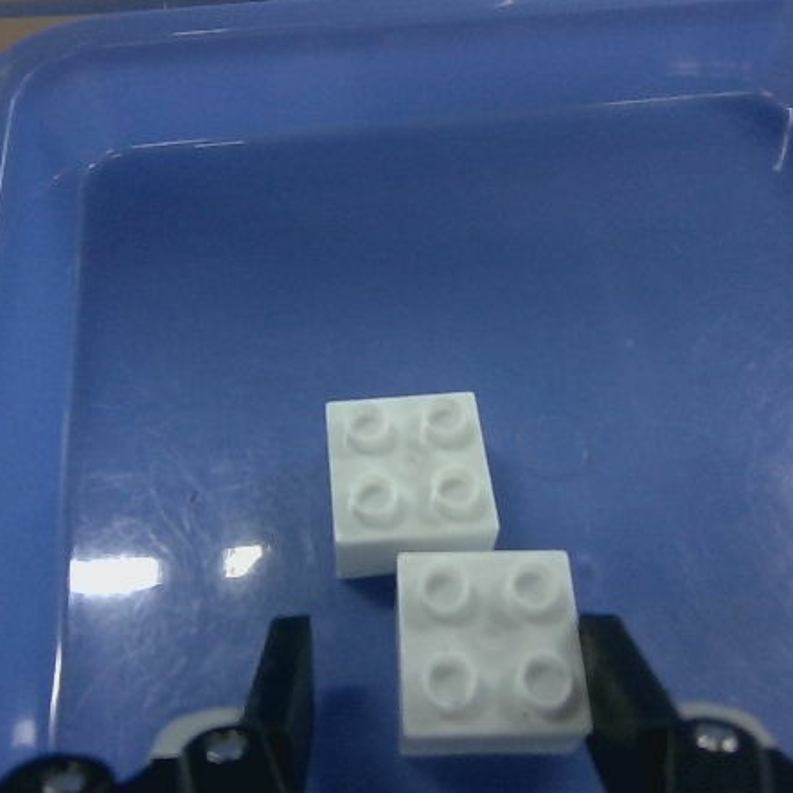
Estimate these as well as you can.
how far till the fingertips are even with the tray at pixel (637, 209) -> I'd say 84 mm.
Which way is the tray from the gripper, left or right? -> Right!
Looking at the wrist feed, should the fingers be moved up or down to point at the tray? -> Up.
